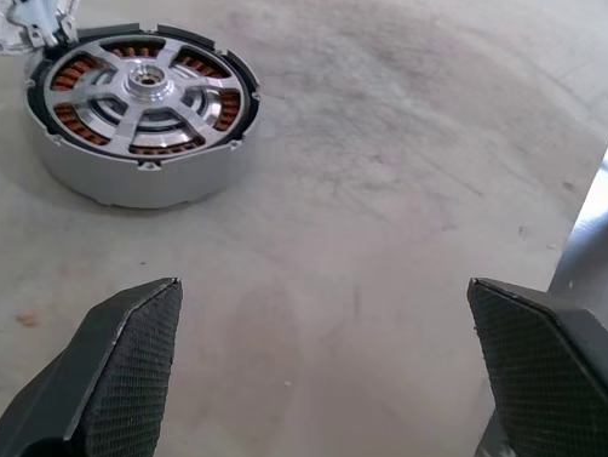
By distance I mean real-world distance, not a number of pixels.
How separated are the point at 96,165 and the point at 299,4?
0.708 ft

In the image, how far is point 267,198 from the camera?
20.8 centimetres

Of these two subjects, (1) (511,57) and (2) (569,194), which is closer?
(2) (569,194)

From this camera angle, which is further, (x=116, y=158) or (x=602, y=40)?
(x=602, y=40)

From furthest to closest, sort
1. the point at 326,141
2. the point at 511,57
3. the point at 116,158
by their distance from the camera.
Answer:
the point at 511,57 → the point at 326,141 → the point at 116,158

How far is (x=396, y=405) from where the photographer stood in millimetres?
161

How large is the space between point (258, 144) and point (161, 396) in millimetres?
159

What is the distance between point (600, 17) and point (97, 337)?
0.525 metres

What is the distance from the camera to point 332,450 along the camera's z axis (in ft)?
0.480

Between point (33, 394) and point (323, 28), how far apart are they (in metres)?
0.298

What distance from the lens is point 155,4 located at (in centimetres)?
28.3

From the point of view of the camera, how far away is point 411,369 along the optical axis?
0.562 feet

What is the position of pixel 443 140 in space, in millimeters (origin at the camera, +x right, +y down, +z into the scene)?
(77, -49, 267)

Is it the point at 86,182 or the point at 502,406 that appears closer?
the point at 502,406

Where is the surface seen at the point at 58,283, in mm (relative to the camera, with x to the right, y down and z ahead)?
(-85, 19, 159)

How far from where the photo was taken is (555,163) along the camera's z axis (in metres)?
0.280

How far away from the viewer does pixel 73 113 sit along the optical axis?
183 mm

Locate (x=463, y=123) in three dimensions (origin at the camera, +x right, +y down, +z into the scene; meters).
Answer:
(0.093, -0.061, 0.282)

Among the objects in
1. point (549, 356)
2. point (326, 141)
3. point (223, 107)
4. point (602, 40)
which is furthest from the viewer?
point (602, 40)

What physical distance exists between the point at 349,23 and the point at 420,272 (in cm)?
20.0

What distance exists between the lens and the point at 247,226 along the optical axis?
19.6 centimetres

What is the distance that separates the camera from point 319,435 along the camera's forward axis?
148 millimetres

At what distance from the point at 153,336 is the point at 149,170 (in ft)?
0.323
